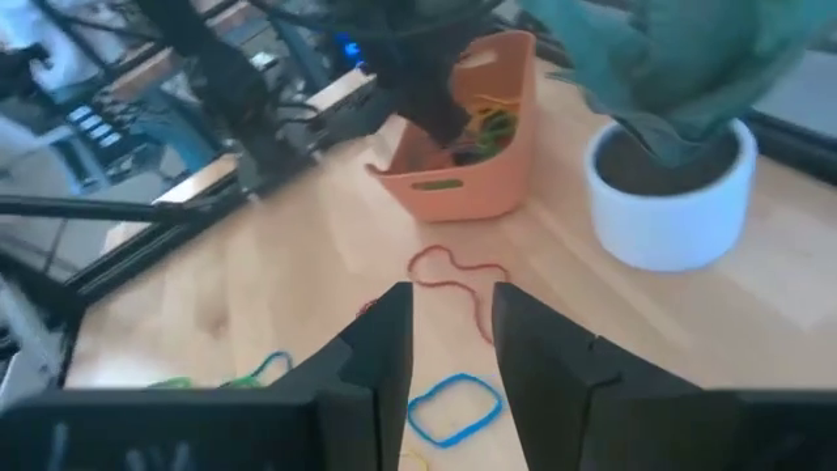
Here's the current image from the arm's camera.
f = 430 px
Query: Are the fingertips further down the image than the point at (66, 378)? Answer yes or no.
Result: No.
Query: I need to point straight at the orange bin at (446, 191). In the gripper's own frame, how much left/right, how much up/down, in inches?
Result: It's 0.6 inches right and 1.6 inches down in the gripper's frame.
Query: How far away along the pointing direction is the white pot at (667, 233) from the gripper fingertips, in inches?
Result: 6.3 inches.
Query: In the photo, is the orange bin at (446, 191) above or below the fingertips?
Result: In the photo, the orange bin at (446, 191) is above the fingertips.
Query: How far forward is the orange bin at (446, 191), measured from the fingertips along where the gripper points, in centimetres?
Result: Estimated 26.1 centimetres.
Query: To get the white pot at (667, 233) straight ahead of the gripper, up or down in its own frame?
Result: For pointing at the white pot at (667, 233), the required vertical shift in the gripper's frame is down.
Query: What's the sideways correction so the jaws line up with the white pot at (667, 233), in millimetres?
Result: Should be 151 millimetres right.
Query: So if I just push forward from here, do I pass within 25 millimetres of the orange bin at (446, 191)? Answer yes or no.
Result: No
